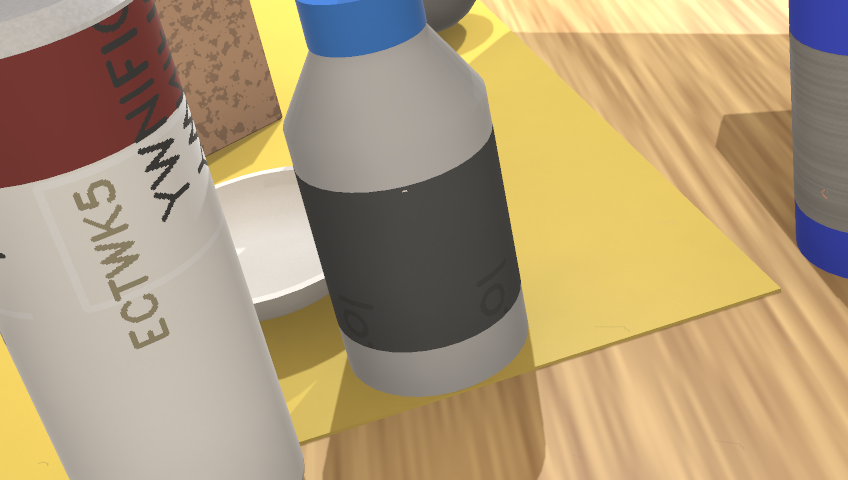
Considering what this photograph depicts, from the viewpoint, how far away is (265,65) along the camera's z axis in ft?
1.534

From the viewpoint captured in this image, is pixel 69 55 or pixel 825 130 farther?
pixel 825 130

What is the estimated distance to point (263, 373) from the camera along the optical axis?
0.841 ft

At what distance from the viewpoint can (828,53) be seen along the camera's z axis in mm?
281

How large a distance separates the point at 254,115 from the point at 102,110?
0.874ft

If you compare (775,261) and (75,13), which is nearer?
(75,13)

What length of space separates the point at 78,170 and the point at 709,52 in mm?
313

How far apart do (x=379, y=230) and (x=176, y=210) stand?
6.4 cm

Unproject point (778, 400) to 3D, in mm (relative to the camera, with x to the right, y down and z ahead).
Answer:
(86, 39, 275)

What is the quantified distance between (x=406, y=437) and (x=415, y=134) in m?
0.080

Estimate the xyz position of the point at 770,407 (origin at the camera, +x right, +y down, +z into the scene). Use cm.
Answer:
(8.4, 4.1, 27.3)

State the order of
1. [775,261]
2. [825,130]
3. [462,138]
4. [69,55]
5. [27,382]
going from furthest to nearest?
1. [775,261]
2. [825,130]
3. [462,138]
4. [27,382]
5. [69,55]

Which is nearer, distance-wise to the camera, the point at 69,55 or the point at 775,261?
the point at 69,55

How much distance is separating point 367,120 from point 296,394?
89 millimetres

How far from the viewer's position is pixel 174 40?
0.438 meters

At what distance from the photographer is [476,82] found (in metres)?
0.279

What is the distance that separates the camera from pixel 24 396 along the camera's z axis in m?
0.338

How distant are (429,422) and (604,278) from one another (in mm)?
74

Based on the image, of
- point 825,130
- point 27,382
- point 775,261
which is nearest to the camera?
point 27,382

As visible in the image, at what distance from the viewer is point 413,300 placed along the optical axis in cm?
28.5

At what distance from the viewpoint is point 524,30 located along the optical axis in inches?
20.33

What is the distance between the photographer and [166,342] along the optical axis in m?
0.230

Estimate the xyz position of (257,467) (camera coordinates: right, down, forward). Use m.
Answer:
(-0.038, 0.052, 0.256)
